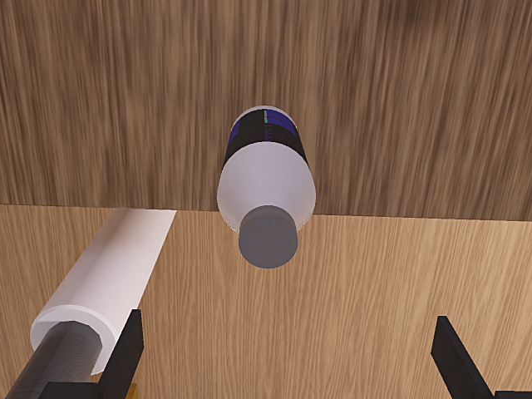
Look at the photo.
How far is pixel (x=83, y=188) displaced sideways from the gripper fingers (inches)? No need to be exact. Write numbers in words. left seven inches
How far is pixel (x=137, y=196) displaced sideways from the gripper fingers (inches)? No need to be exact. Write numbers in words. left five inches
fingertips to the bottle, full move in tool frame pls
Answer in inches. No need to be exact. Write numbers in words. left zero inches / up one inch / forward four inches
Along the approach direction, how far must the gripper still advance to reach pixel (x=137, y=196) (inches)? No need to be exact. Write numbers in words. ten inches
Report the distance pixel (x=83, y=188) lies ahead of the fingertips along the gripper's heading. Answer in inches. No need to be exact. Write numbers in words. ten inches
